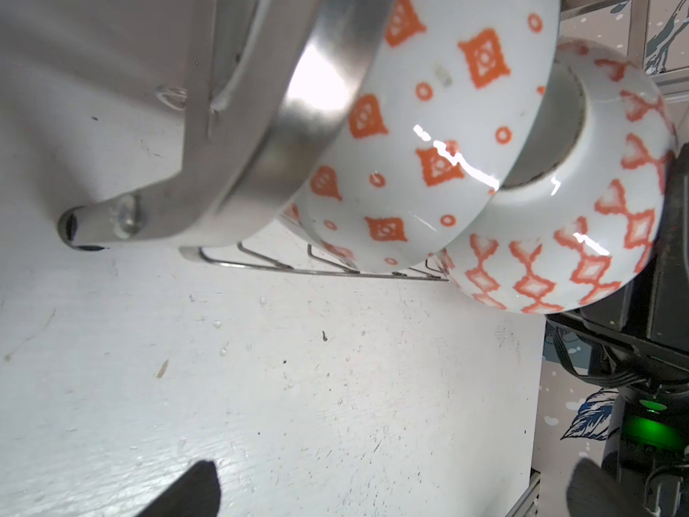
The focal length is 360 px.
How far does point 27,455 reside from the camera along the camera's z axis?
148 mm

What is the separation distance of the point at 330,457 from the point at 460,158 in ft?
0.78

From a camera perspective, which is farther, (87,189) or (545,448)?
(545,448)

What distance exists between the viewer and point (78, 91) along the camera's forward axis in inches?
6.00

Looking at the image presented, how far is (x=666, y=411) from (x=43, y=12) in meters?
0.37

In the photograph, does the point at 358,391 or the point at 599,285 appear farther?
the point at 358,391

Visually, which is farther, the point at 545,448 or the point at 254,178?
the point at 545,448

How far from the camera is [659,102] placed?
11.4 cm

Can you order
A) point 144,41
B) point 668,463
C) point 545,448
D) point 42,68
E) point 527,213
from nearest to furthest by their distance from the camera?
1. point 527,213
2. point 42,68
3. point 144,41
4. point 668,463
5. point 545,448

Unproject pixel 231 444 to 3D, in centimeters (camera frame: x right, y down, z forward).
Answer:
(-6.0, 9.5, 20.5)

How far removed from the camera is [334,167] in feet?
0.29

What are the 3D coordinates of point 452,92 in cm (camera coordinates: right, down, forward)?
(2.4, -3.4, 7.7)

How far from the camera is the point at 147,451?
0.577 ft

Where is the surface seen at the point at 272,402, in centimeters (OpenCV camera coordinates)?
(-4.2, 8.0, 22.1)

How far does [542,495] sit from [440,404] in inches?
21.67

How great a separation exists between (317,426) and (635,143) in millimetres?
229

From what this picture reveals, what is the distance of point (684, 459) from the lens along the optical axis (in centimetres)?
19.6

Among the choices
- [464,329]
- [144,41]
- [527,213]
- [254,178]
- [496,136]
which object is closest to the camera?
[254,178]

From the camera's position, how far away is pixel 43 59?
0.14 metres

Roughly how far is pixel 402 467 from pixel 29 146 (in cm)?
32.8

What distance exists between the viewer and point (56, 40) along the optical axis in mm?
148

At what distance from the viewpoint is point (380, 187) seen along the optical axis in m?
0.09

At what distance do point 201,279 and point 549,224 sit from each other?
6.23 inches
